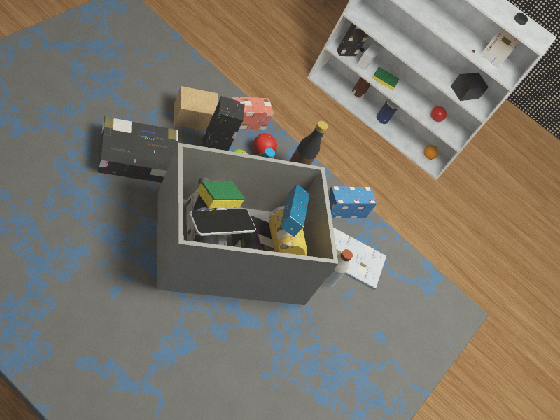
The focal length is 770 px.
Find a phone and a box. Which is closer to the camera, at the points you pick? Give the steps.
Phone: at (222, 222), depth ~ 191.3 cm
Box: at (224, 124), depth ~ 211.3 cm
Comparison: 191.3 < 211.3
Answer: phone
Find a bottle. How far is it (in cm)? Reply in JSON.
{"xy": [309, 145], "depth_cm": 218.3}
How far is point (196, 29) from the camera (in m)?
3.68
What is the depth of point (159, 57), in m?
2.40
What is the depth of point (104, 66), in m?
2.29
